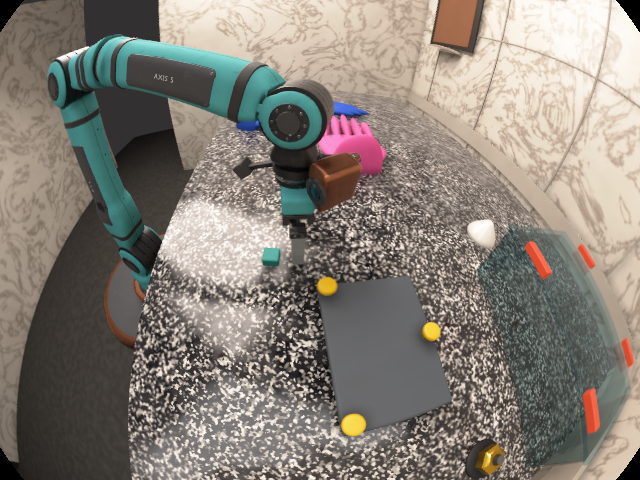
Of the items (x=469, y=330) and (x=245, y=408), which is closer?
(x=245, y=408)

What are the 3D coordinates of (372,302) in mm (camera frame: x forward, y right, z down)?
(327, 78, 93)

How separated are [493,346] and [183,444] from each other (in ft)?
1.710

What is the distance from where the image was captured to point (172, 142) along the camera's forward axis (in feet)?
8.560

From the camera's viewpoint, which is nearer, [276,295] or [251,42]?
[276,295]

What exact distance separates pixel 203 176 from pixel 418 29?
7.338 feet

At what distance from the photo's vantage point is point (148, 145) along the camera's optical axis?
2.585 metres

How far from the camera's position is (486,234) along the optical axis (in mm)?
462

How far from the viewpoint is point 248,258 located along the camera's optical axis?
0.400 metres

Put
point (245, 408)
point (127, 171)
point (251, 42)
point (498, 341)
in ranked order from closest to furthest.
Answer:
point (245, 408) → point (498, 341) → point (251, 42) → point (127, 171)

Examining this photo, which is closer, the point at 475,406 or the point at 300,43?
the point at 475,406

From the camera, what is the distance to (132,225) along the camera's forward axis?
524 millimetres

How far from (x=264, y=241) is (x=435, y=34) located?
212.6cm

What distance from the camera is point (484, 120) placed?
3.495 ft

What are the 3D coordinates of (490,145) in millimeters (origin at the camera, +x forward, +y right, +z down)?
(1050, 1041, -577)

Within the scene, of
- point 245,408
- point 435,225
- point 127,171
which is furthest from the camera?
point 127,171

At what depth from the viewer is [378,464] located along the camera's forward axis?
0.190m

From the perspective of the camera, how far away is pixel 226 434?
20.5 cm

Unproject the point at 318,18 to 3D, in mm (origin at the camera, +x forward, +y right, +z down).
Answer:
(1243, -12, -1789)

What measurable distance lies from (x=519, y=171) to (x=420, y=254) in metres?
1.055

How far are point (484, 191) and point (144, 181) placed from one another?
9.409 ft

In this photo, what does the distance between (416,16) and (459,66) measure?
0.742m

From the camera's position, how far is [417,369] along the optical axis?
25.8 centimetres
